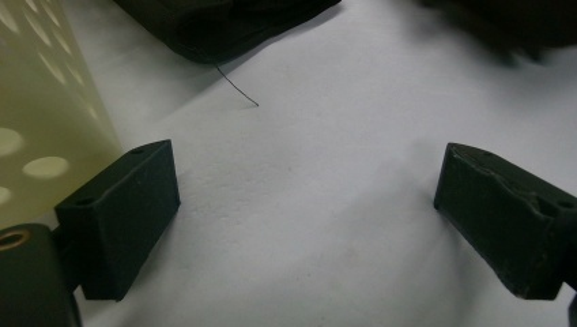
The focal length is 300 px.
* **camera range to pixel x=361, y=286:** 8.8 cm
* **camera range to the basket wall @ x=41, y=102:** 6.5 cm
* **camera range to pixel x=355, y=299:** 8.7 cm
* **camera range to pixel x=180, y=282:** 8.8 cm
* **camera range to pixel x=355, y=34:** 13.2 cm
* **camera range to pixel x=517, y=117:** 11.6 cm
